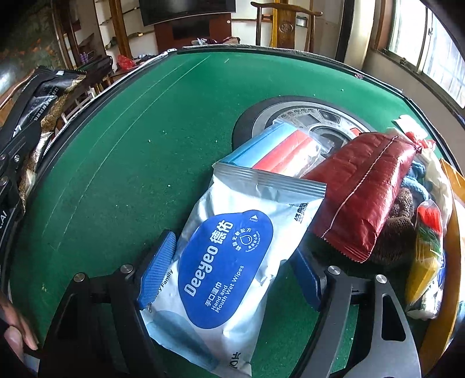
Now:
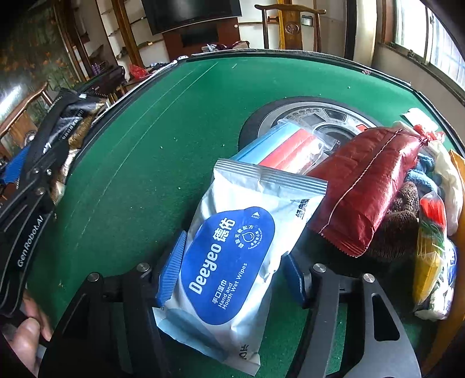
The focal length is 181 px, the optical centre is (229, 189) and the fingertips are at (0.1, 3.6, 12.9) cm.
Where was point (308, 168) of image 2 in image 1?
[305, 170]
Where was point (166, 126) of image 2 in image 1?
[154, 119]
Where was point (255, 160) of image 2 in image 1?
[251, 161]
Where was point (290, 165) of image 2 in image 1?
[288, 167]
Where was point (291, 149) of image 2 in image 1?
[289, 150]
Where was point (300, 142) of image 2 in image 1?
[297, 144]
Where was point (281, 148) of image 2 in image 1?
[278, 149]
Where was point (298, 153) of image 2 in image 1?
[295, 155]
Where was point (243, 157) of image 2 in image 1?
[239, 157]
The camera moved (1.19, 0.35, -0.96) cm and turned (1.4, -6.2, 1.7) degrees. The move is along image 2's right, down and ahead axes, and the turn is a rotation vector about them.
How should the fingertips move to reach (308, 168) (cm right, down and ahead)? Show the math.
In image 1: (305, 170)
Lens distortion: small
Corrected for the turn = (305, 170) rotated by (-1.4, 6.2, -1.7) degrees = (328, 171)
Parallax in x = 328 - 308 = 20 px
Pixels from centre = 328 - 229 = 99 px
Depth = (focal length × move right - pixels from centre × move ahead) / parallax = (181 × 1.19 - 99 × (-0.96)) / 20 = (215.39 - (-95.04)) / 20 = 310.43 / 20 = 15.5 cm
Right of the camera ≈ 7.3 cm
Down from the camera ≈ -1.9 cm
From the fingertips = (right, down, depth) - fingertips = (7.3, -1.9, 15.5) - (0.1, 3.6, 12.9) = (7.2, -5.5, 2.6) cm
If I closed now, would that point be between the fingertips? no
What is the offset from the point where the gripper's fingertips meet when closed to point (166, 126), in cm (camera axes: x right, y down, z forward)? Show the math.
In image 1: (154, 119)
Lens distortion: too large to triangulate
Estimated depth ≈ 25.3 cm
Right of the camera ≈ -9.6 cm
Down from the camera ≈ -9.6 cm
From the fingertips = (right, down, depth) - fingertips = (-9.6, -9.6, 25.3) - (0.1, 3.6, 12.9) = (-9.7, -13.2, 12.4) cm
If I closed now, would that point be between the fingertips? no
